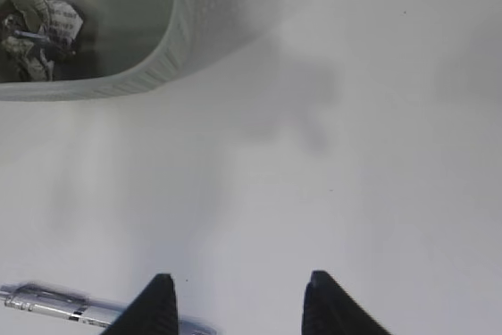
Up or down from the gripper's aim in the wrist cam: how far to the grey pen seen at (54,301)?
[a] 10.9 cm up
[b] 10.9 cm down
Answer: [b] 10.9 cm down
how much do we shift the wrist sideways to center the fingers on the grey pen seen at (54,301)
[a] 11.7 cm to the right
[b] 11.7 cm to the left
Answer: [b] 11.7 cm to the left
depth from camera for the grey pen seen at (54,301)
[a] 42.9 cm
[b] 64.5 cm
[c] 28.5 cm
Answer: [c] 28.5 cm
